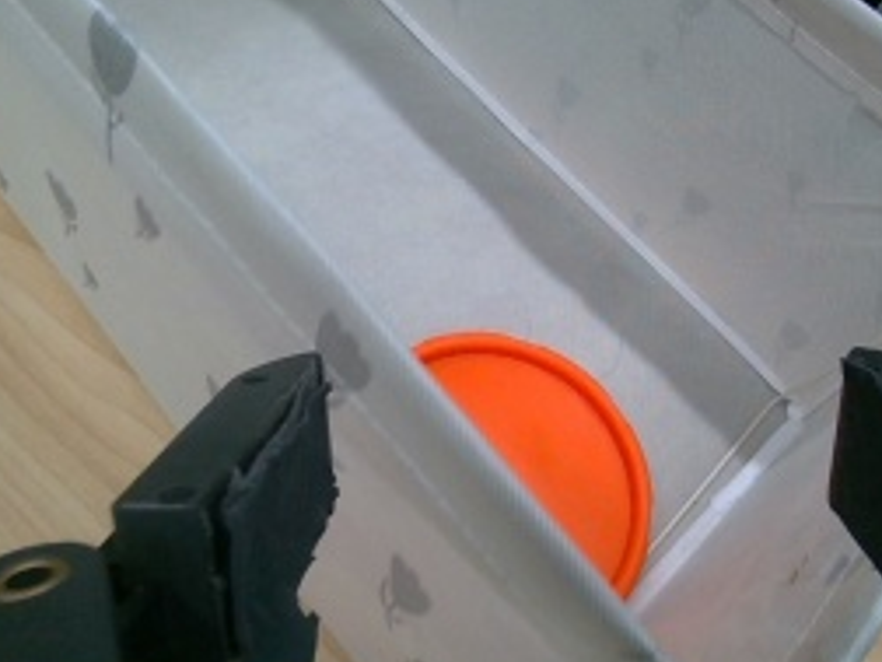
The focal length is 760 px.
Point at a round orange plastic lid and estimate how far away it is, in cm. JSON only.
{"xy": [554, 425], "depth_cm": 34.2}
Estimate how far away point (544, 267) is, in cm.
43.6
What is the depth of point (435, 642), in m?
0.219
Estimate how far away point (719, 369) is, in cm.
43.5
